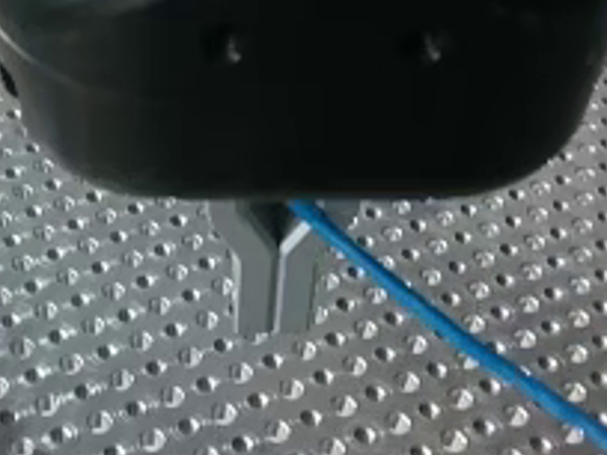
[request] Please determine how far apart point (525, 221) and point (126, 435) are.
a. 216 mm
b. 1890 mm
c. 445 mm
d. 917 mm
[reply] a. 216 mm
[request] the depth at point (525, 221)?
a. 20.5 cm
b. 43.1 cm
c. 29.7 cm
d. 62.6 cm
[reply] b. 43.1 cm
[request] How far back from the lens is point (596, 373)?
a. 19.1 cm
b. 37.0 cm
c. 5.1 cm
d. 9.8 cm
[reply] b. 37.0 cm
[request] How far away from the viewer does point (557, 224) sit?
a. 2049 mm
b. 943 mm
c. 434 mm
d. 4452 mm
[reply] c. 434 mm
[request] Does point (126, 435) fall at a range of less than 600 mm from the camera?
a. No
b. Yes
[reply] b. Yes
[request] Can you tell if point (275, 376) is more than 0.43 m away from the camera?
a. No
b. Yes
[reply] a. No
